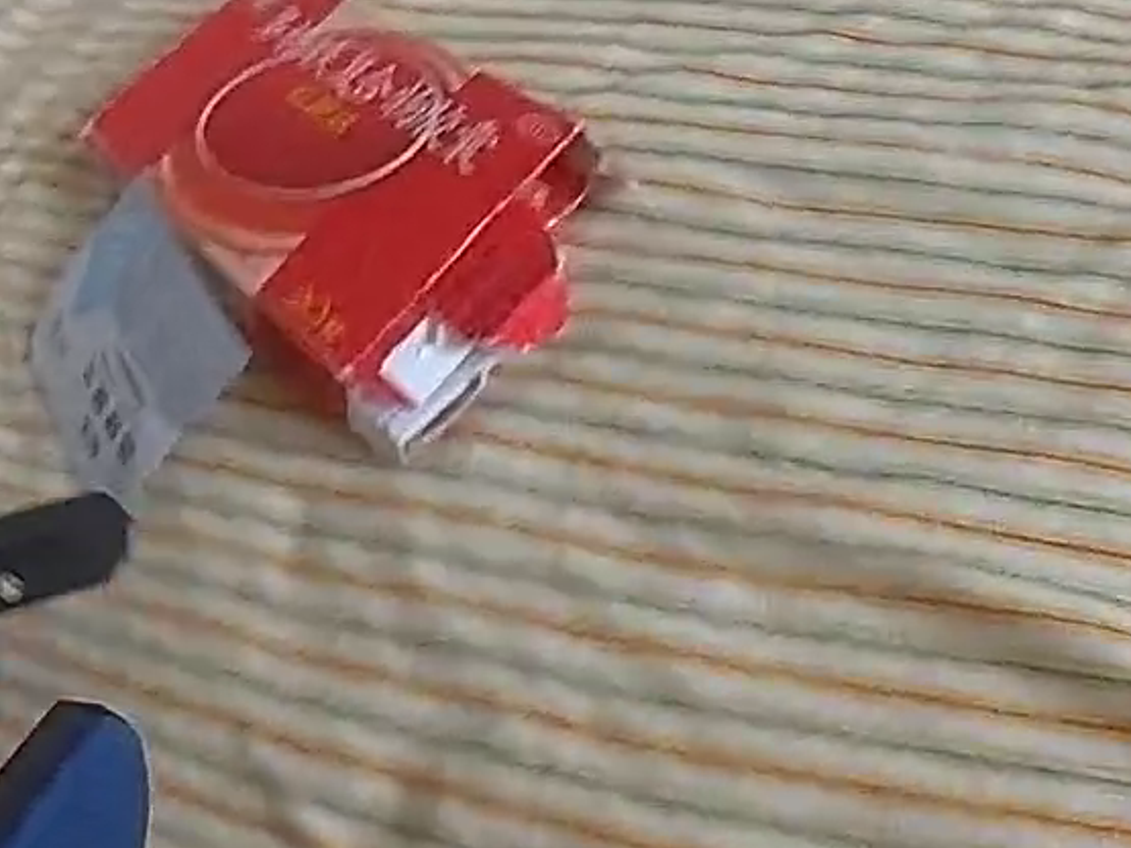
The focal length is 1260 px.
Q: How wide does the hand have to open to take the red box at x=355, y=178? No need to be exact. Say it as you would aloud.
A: seventy-six millimetres
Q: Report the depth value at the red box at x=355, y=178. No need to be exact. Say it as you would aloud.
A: two hundred eighty-one millimetres
